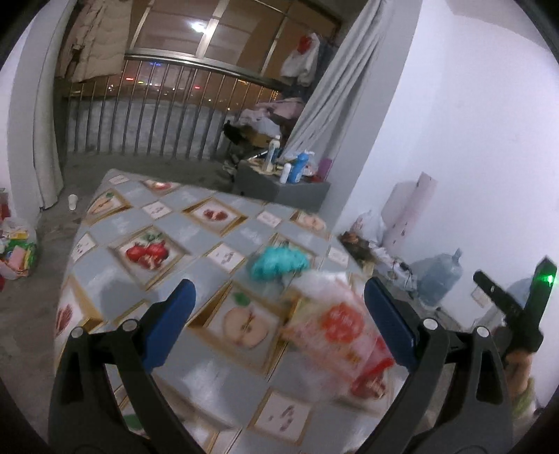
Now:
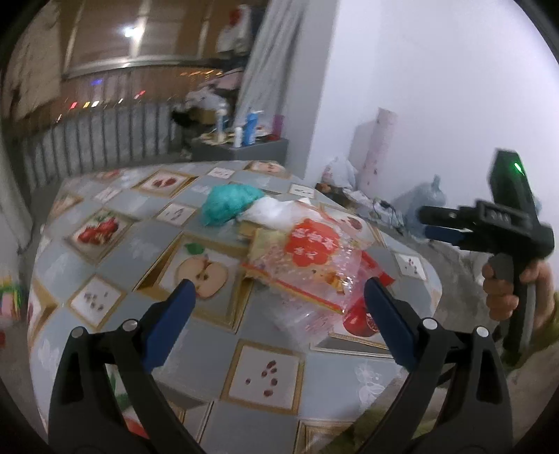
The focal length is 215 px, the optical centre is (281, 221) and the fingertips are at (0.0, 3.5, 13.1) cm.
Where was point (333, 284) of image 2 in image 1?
[350, 361]
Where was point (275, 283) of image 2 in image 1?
[306, 350]
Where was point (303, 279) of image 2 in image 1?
[330, 352]
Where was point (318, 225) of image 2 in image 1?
[350, 310]
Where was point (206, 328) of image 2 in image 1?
[245, 373]
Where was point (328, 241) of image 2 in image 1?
[356, 327]
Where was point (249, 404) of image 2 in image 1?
[268, 434]
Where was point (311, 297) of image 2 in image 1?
[332, 367]
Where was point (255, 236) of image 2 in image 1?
[297, 304]
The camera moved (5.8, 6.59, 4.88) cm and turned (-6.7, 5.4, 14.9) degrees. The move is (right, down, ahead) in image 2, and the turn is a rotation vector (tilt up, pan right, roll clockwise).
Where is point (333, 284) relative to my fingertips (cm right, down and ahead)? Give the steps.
Match in image 1: (350, 361)
Lens distortion: too large to triangulate
Depth ~ 21.7 cm
Right of the camera ~ 5.5 cm
Down from the camera ~ 6.6 cm
From the fingertips = (right, down, depth) - fingertips = (5.5, 6.6, 21.7) - (0.0, 3.5, 13.1) = (5.5, 3.1, 8.6) cm
If I closed now, would that point be between the fingertips? no
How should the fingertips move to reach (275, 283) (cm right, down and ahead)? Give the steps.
Match in image 1: (306, 350)
Lens distortion: too large to triangulate
Depth ~ 22.8 cm
Right of the camera = (x - centre x) * depth / focal length = (275 - 281) * 22.8 / 215 = -0.6 cm
Down from the camera = (y - centre y) * depth / focal length = (283 - 221) * 22.8 / 215 = 6.6 cm
From the fingertips = (right, down, depth) - fingertips = (-0.6, 6.6, 22.8) - (0.0, 3.5, 13.1) = (-0.6, 3.1, 9.7) cm
If I closed now, would that point be between the fingertips? no
